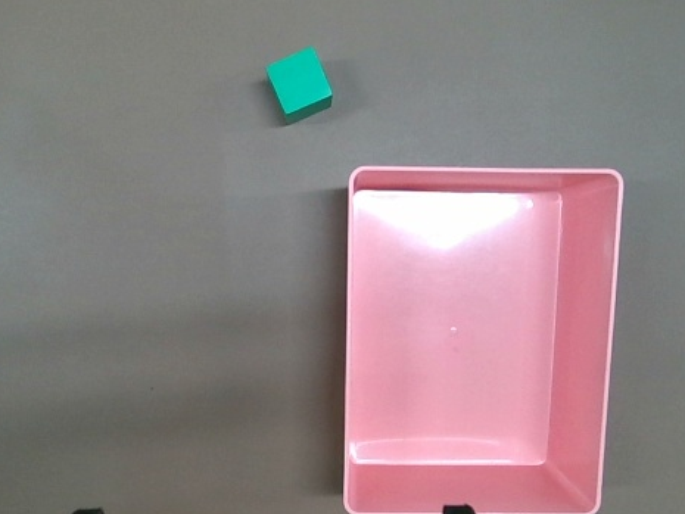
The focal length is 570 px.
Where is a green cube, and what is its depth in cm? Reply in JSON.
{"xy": [298, 75], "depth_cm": 54.4}
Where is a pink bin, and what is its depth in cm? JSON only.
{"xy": [483, 268], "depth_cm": 60.7}
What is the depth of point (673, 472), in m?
0.633
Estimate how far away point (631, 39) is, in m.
0.577
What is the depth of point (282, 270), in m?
0.609
